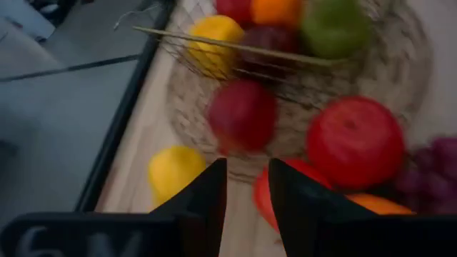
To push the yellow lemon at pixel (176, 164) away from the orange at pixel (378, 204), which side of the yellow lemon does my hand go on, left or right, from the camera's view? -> right
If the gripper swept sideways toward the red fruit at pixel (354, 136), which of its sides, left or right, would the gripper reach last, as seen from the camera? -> right
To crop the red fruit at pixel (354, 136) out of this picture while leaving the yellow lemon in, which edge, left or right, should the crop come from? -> right
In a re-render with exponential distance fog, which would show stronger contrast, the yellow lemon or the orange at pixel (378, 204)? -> the orange
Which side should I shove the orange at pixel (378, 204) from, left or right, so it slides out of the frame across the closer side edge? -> left
